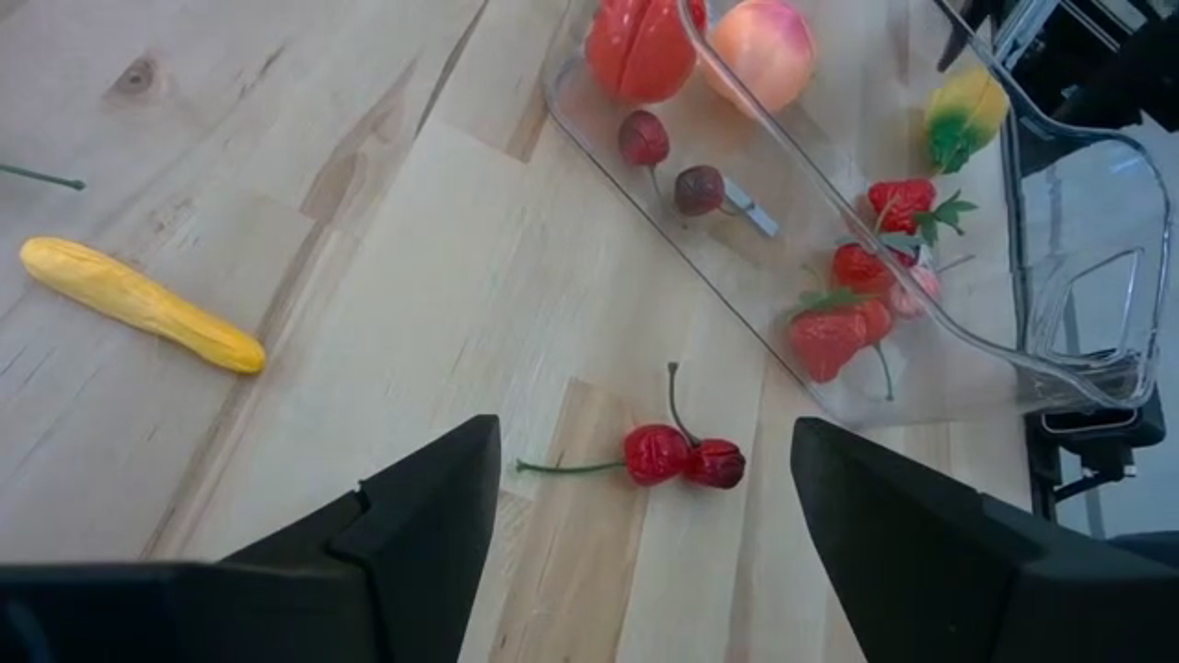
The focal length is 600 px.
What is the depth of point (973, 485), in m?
0.31
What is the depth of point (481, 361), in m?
0.21
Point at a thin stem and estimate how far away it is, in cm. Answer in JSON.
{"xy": [76, 185], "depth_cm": 17.7}
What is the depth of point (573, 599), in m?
0.20
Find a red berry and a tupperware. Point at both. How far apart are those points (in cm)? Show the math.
Red berry: pixel (645, 146), depth ≈ 26.2 cm
Tupperware: pixel (1034, 334), depth ≈ 37.5 cm
Difference across the image ≈ 27.0 cm
Depth difference = 37.5 - 26.2 = 11.3 cm
Distance = √(difference across the image² + depth difference²) = √(27.0² + 11.3²) = 29.3 cm
